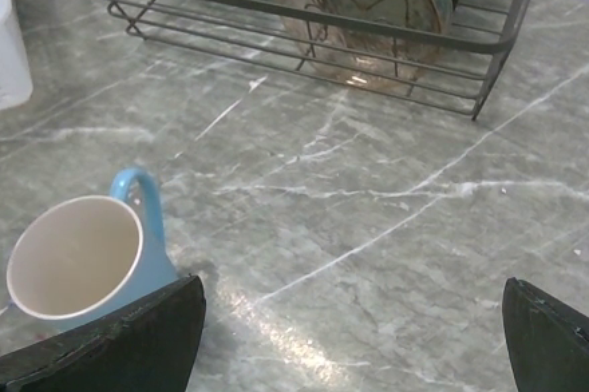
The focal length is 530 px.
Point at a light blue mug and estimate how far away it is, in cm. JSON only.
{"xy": [86, 258], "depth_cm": 35.5}
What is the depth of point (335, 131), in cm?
48.2
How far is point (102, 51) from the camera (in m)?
0.553
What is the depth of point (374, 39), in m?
0.466
